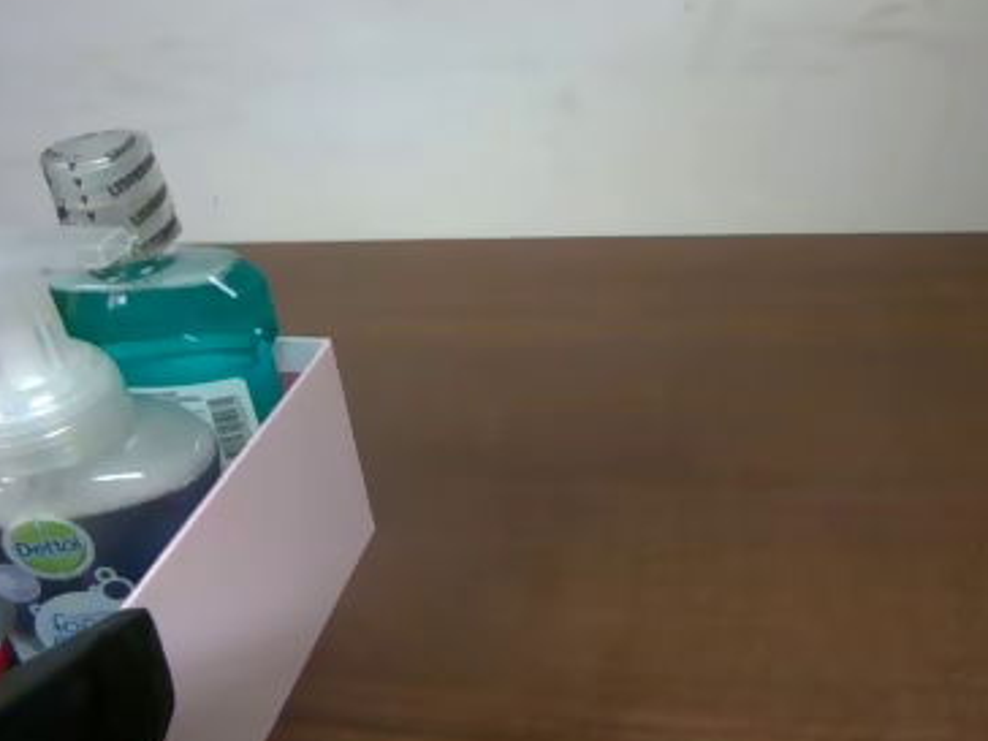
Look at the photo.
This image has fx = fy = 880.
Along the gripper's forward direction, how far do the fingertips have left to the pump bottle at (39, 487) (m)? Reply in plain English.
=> The axial distance from the jaws to the pump bottle at (39, 487) is 0.132 m.
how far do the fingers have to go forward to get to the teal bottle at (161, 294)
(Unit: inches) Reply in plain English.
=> Depth-wise, along the approach, the teal bottle at (161, 294) lies in front of the fingers by 7.1 in.
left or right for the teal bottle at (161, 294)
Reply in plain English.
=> To bring the tool in line with the teal bottle at (161, 294), nudge it left.
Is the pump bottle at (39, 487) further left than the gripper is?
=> Yes
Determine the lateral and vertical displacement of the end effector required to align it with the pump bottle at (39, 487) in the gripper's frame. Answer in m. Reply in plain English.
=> The sideways and vertical offset from the gripper's axis to the pump bottle at (39, 487) is 0.155 m to the left and 0.070 m down.
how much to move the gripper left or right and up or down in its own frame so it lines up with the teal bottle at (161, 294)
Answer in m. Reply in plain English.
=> The in-plane displacement from the gripper axis to the teal bottle at (161, 294) amounts to 0.135 m to the left and 0.031 m down.
